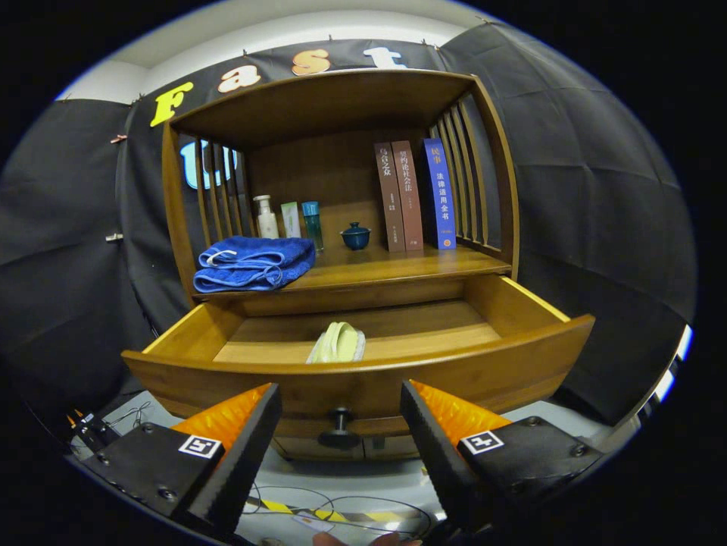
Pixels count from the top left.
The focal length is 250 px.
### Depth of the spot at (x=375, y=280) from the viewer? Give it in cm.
35 cm

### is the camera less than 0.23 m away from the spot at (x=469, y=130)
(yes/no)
no

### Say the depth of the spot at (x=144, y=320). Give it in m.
0.97 m

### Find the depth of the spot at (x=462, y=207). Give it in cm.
51 cm

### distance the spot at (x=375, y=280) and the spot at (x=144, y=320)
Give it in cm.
143 cm

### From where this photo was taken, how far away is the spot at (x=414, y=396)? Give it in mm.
115 mm

